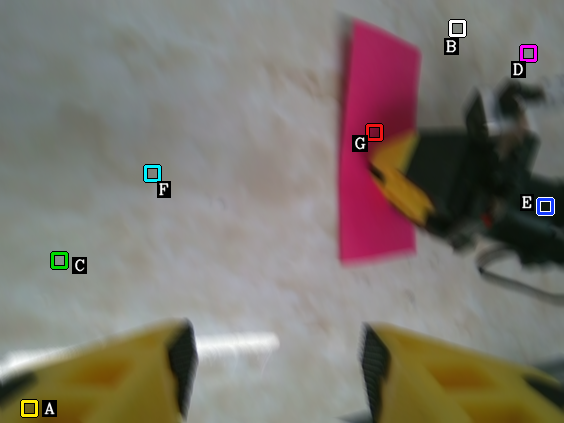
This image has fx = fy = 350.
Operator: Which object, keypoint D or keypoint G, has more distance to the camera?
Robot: Keypoint D
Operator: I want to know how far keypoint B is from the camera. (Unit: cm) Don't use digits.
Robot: Thirty-six centimetres
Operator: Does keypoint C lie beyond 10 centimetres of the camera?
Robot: Yes
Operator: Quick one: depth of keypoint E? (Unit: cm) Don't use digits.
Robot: Twenty-three centimetres
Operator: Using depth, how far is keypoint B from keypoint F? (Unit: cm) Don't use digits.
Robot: Thirty-five centimetres
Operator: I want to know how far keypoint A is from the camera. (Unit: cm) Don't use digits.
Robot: Five centimetres
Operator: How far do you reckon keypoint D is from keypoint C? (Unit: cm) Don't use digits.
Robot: Fifty-six centimetres
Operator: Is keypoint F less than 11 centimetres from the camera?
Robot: No
